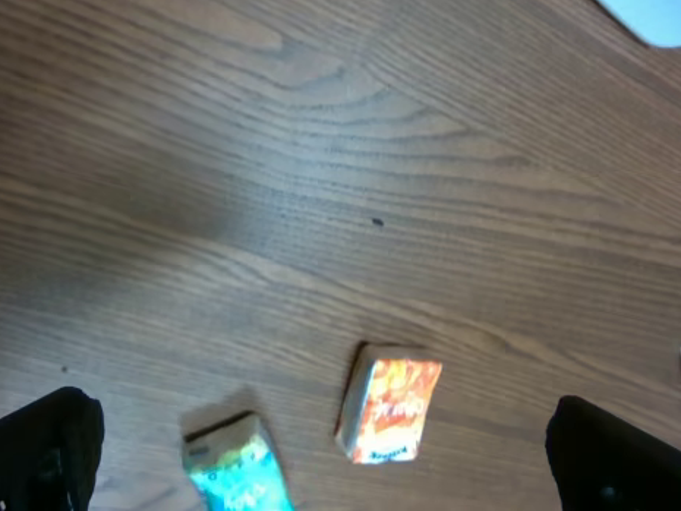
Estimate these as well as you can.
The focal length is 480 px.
the orange packet located at (x=394, y=378) forward separation from the fingertips along the gripper's pointing direction (cm): 17
measured fingertip distance to the teal packet located at (x=232, y=461) (cm): 21
the orange packet located at (x=394, y=378) left or right of hand: right
